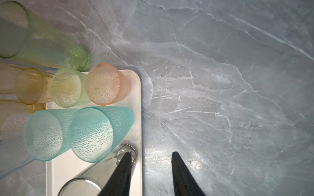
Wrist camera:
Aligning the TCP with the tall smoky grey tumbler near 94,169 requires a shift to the left.
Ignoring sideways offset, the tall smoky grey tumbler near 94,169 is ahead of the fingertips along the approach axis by 3.7 cm.
